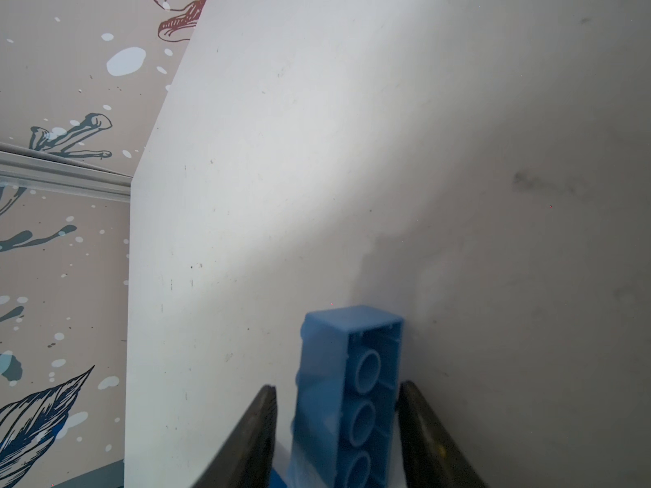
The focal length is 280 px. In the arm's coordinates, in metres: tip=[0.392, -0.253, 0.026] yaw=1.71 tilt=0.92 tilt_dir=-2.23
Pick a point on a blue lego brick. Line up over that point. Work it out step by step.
Blue lego brick: at (351, 462)
Spot straight below the gripper: (334, 395)
Gap right in the picture ≈ 0.015 m
Gap up in the picture ≈ -0.010 m
Picture right, in the arm's axes = (cos(yaw), sin(yaw)) = (cos(1.71), sin(1.71)) = (-0.139, 0.990)
Picture up, in the arm's axes = (-sin(yaw), cos(yaw)) = (-0.990, -0.139)
Move = gap right × picture right + gap up × picture up = 0.015 × (-0.139, 0.990) + (-0.010) × (-0.990, -0.139) = (0.008, 0.016) m
Goal = tip + move = (0.392, -0.253) + (0.008, 0.016) = (0.400, -0.237) m
Distance to move = √(0.008² + 0.016²) = 0.018 m
Already lined up (within 0.02 m)? 0.018 < 0.02, so yes
